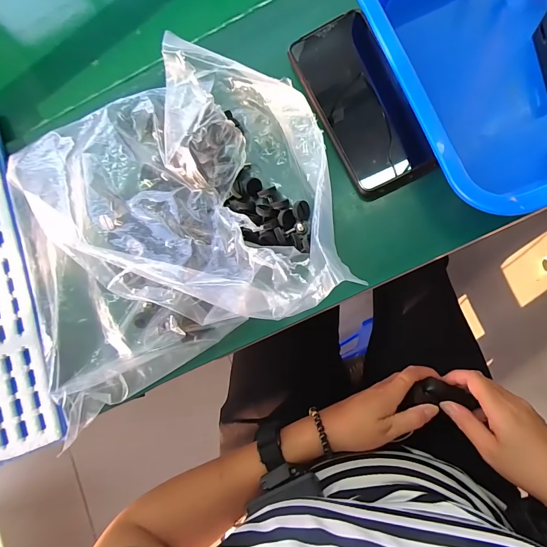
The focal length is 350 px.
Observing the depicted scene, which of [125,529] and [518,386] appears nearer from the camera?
[125,529]

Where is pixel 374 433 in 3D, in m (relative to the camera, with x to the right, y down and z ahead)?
(0.104, 0.164, 0.340)

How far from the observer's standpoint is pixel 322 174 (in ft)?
0.91

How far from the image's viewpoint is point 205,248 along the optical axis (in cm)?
24.9

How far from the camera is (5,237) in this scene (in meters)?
0.36

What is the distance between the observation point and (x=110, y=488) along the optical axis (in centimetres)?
137.2

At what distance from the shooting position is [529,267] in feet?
2.98

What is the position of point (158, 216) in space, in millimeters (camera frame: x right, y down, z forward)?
(-82, -41, 263)

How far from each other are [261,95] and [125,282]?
0.20 m

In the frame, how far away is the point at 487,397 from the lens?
32.0 cm

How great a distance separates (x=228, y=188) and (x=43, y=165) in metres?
0.17

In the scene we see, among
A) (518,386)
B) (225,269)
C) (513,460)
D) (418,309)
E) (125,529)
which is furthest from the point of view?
(518,386)

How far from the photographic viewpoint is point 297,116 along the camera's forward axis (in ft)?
1.01

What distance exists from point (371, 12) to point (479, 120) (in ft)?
0.43

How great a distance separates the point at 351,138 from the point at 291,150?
0.05 meters

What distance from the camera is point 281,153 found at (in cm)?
31.8

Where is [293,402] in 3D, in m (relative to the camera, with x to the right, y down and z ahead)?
(0.028, 0.167, 0.440)

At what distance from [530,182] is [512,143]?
0.04 m

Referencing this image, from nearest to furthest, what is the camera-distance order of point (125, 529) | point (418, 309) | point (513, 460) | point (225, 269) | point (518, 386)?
point (225, 269), point (513, 460), point (125, 529), point (418, 309), point (518, 386)

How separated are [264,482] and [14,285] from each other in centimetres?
30.5

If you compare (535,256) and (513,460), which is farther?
(535,256)

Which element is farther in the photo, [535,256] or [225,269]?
[535,256]

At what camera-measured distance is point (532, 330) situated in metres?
0.88
